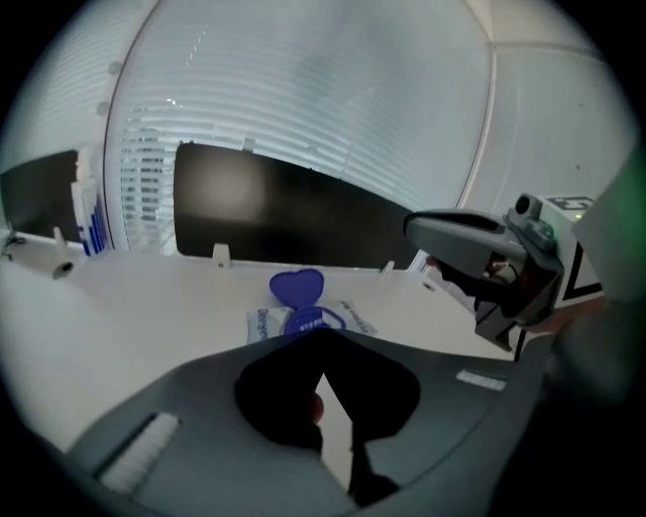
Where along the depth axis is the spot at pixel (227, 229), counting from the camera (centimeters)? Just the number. 29.0
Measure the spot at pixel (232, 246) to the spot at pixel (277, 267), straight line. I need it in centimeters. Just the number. 12.2
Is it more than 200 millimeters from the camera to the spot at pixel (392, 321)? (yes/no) yes
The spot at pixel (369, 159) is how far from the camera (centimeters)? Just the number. 33.5
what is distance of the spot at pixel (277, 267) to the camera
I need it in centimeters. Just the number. 38.8
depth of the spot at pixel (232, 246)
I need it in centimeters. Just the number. 31.4
